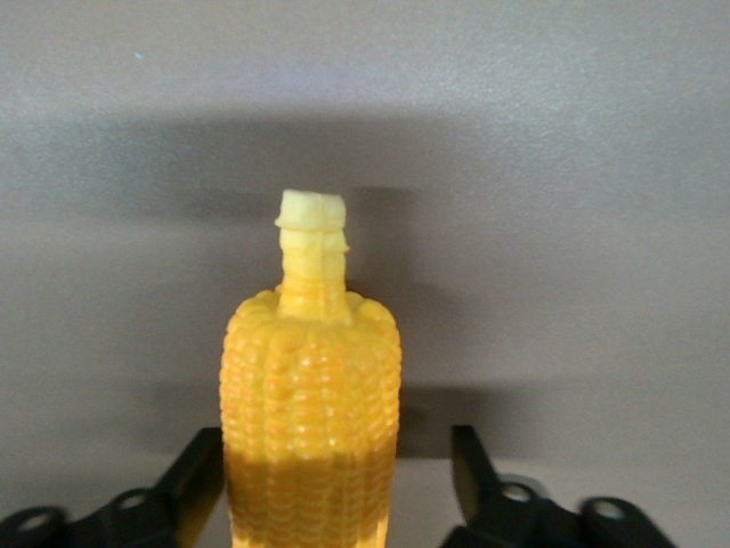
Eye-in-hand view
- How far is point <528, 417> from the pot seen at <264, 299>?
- I don't see any pot in this image.
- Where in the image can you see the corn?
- <310, 377>
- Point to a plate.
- I don't see the plate anywhere in the frame.
